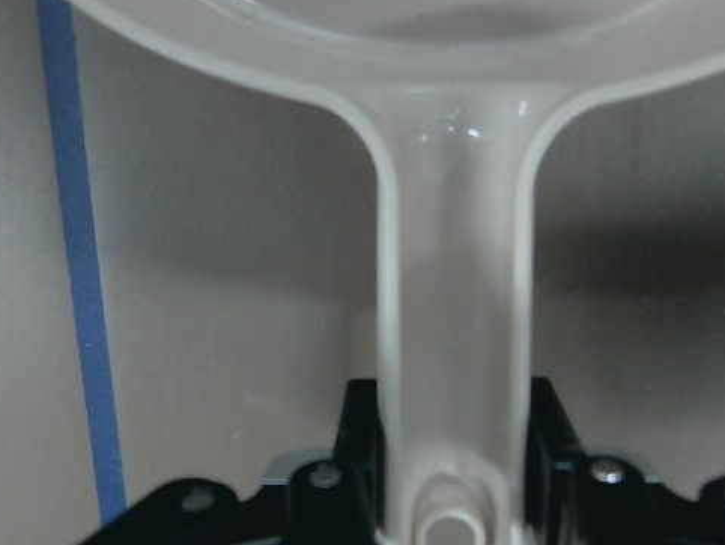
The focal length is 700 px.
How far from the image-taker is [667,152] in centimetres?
19.9

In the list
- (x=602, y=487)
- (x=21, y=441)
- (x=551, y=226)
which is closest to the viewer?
(x=602, y=487)

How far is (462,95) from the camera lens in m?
0.151

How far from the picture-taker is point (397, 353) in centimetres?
15.0

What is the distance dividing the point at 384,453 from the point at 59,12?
160mm

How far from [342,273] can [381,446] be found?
8.2 cm

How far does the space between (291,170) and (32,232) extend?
83 mm

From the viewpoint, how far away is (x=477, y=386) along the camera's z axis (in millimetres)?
158

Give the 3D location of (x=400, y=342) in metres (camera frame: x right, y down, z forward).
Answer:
(0.008, 0.015, 0.153)

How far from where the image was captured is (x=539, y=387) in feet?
0.473

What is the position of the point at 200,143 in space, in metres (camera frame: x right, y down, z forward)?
(-0.048, -0.038, 0.210)

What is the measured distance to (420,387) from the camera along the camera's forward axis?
0.157m

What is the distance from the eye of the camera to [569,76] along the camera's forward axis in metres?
0.153

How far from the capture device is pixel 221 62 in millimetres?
149

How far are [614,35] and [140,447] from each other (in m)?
0.187

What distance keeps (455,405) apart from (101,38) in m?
0.147

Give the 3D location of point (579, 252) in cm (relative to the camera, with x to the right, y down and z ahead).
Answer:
(6.5, -0.6, 20.7)

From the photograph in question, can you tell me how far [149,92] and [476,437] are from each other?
0.137 meters

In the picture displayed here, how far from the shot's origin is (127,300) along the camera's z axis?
220 millimetres

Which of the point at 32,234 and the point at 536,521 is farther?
the point at 32,234

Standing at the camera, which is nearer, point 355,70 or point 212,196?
point 355,70

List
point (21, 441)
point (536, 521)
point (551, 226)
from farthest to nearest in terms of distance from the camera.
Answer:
point (21, 441) → point (551, 226) → point (536, 521)
